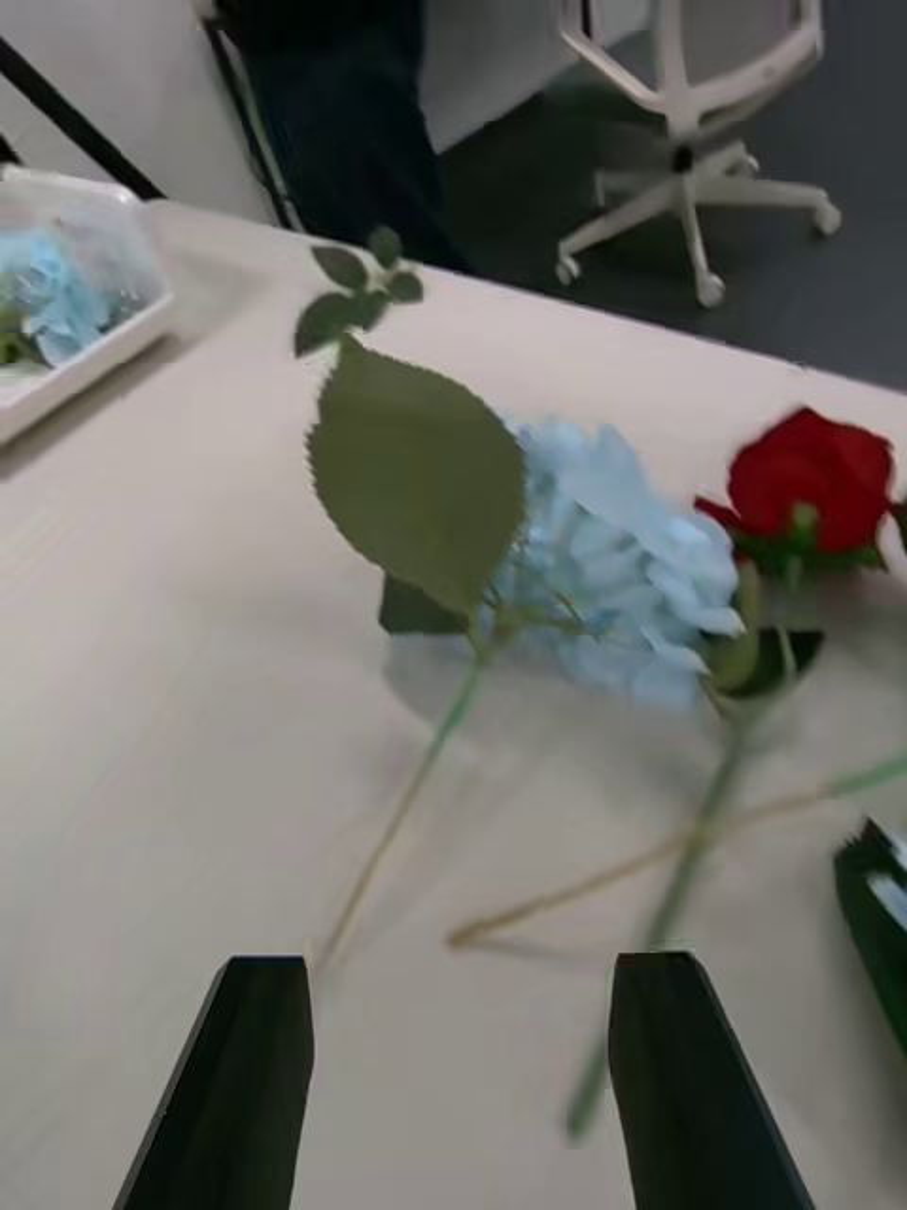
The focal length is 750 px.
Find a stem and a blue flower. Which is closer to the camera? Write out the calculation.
Stem: at (467, 691), depth ≈ 36.7 cm
Blue flower: at (594, 564), depth ≈ 30.3 cm
Comparison: 30.3 < 36.7
Closer: blue flower
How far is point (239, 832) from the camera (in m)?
0.35
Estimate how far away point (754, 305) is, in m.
1.75
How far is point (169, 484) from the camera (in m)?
0.54
